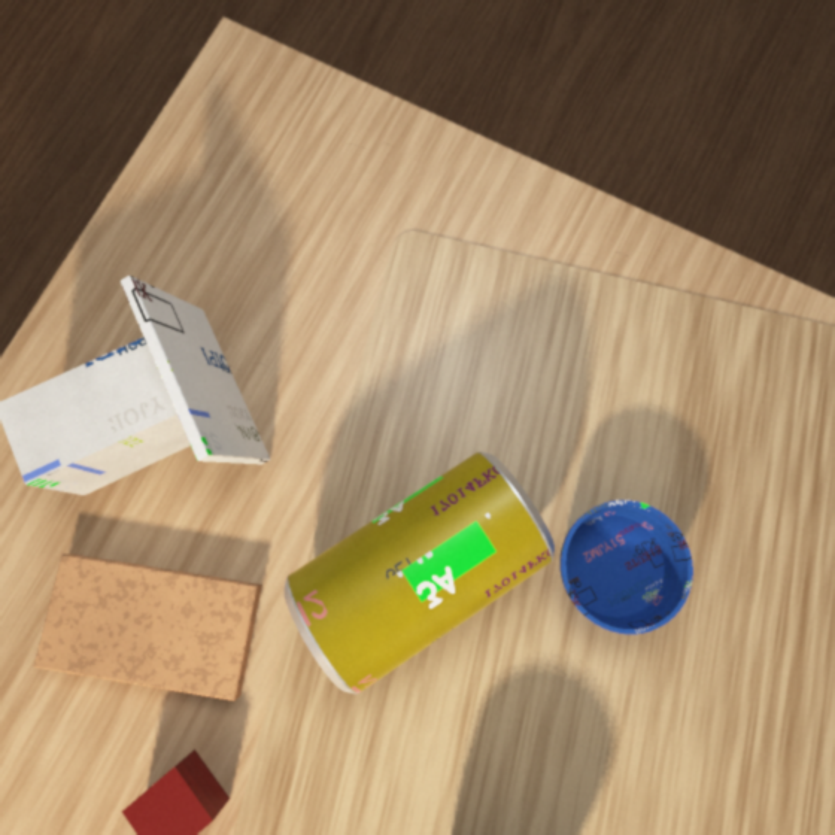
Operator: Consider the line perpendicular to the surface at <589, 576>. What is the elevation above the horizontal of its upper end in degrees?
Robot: 90
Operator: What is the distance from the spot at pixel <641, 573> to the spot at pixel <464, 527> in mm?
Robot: 117
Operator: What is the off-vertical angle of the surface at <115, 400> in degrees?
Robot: 90
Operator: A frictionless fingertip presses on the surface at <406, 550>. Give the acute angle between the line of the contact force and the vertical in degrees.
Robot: 19
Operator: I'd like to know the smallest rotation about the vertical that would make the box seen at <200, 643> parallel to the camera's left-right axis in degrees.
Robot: 9
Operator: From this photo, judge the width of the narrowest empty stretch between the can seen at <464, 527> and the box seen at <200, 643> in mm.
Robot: 22
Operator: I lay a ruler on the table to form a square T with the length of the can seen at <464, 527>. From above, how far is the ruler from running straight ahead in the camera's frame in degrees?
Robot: 33
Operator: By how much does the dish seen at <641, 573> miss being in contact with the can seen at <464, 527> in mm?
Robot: 6
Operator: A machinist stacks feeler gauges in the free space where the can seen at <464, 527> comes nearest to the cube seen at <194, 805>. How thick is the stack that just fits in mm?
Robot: 86
